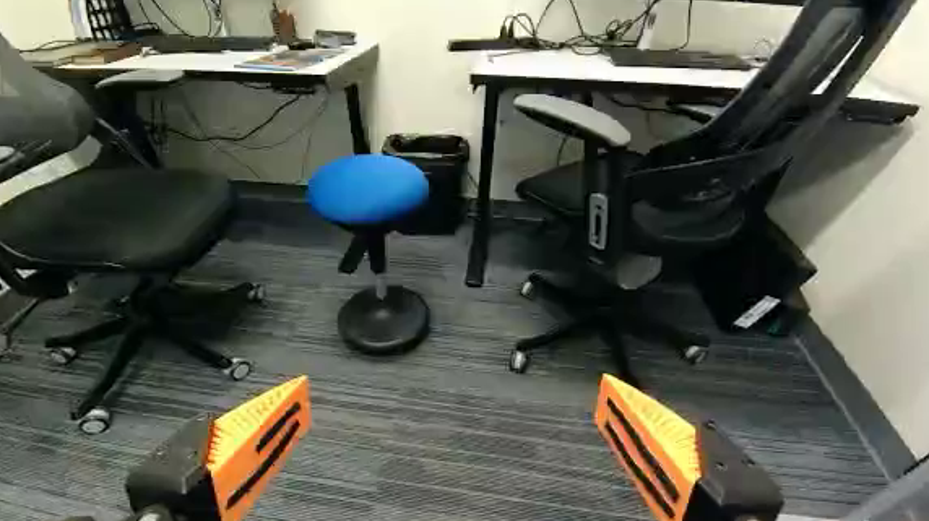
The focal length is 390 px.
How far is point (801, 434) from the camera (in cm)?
110.0
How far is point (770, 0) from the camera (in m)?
1.163
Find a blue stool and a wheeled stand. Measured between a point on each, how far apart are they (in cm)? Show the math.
Blue stool: pixel (366, 193), depth ≈ 94.8 cm
Wheeled stand: pixel (159, 307), depth ≈ 128.3 cm
Difference in the image plane ≈ 81.1 cm
Depth difference = 128.3 - 94.8 = 33.5 cm
Total distance = sqrt(difference in the image plane^2 + depth difference^2) = sqrt(81.1^2 + 33.5^2) = 87.7 cm
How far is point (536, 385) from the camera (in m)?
1.232
